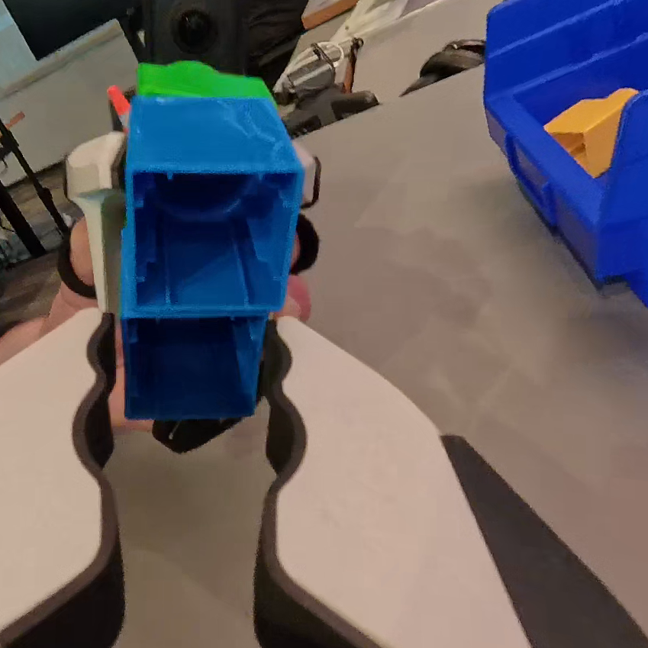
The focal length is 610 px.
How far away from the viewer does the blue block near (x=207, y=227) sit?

~0.136 m

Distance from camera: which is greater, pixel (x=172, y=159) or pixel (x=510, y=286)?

pixel (x=510, y=286)

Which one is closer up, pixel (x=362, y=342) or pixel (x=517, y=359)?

pixel (x=517, y=359)

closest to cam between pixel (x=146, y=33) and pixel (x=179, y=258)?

pixel (x=179, y=258)

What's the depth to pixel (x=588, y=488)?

~0.243 m

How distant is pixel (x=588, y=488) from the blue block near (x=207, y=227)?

~0.178 m

